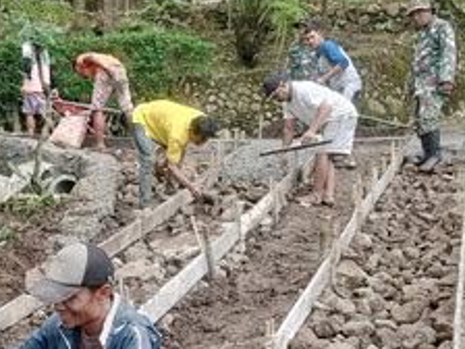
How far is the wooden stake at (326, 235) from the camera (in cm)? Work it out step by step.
Edge pixels: (325, 217), (325, 257)
Actual size ~ 27.8 cm
Size in pixels = 257 - 217 = 40 px
Focal length ~ 930 px
Depth = focal length * actual size / size in pixels = 930 * 27.8 / 40 = 646.4 cm
